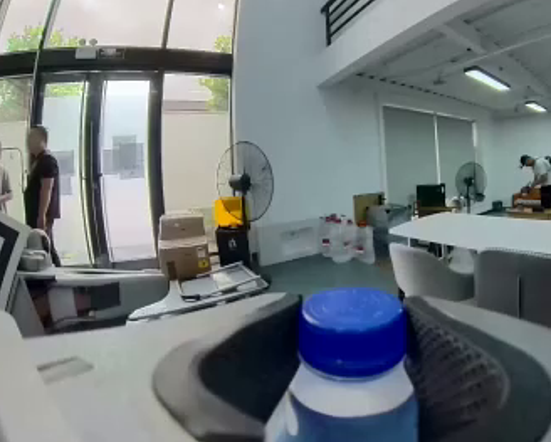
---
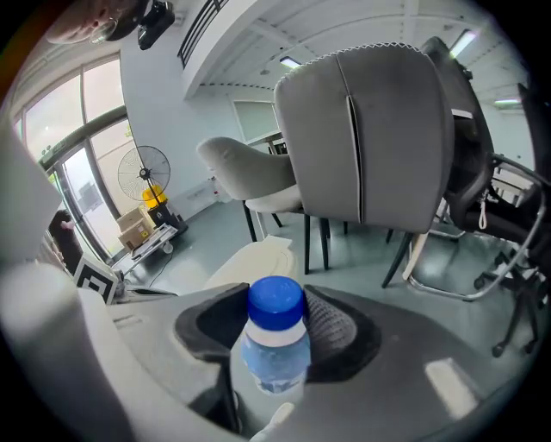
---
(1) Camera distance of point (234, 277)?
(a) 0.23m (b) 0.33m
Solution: b
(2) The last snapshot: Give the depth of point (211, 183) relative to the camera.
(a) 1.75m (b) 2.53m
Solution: b
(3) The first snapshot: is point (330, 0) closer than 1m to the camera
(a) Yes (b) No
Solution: b
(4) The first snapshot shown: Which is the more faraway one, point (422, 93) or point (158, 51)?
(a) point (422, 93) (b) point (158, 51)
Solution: a
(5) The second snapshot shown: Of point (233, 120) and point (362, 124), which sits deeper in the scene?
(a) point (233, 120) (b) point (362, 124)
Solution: a
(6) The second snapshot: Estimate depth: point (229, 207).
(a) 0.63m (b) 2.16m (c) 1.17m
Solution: b
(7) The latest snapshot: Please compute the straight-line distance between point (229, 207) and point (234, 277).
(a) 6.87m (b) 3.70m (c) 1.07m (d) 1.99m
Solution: d
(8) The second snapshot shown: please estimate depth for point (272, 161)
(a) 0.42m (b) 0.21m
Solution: a
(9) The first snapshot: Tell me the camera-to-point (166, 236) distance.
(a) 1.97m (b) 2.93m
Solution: b
